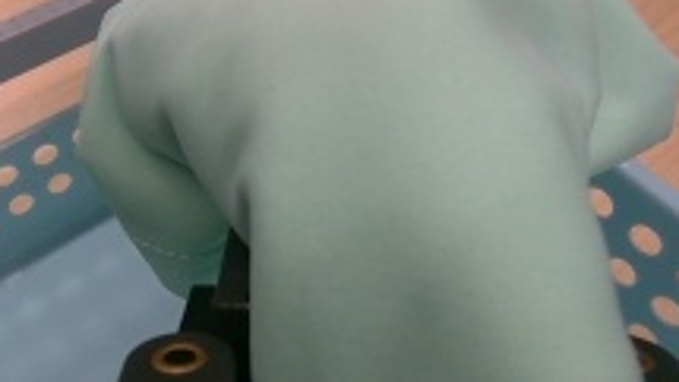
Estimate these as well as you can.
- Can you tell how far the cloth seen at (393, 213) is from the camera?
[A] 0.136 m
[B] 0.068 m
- B
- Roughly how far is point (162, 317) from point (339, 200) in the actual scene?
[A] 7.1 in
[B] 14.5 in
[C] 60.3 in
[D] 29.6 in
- A
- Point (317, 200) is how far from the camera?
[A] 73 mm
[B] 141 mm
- A
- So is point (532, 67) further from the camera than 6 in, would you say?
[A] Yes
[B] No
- B
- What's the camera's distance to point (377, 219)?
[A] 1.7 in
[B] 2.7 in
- B
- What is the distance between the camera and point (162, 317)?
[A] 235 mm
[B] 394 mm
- A
